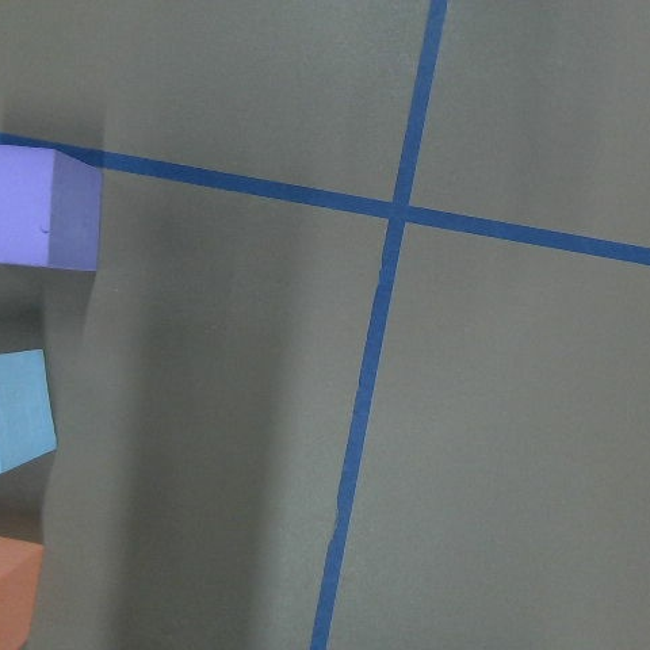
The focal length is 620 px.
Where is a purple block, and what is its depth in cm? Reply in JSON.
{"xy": [11, 203], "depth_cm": 32.1}
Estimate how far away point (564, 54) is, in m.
0.374
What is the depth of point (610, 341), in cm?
38.1
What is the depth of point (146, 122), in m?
0.376
